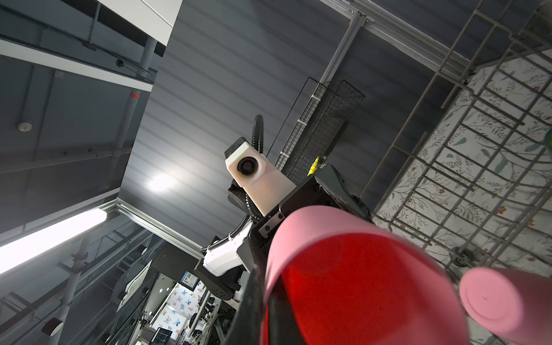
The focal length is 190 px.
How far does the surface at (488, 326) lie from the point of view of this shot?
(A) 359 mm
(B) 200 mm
B
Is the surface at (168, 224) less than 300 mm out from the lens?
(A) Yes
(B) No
B
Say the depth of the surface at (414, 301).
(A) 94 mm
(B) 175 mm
A
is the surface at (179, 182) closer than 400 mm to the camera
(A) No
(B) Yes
A
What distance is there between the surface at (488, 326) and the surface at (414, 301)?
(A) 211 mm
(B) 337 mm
A
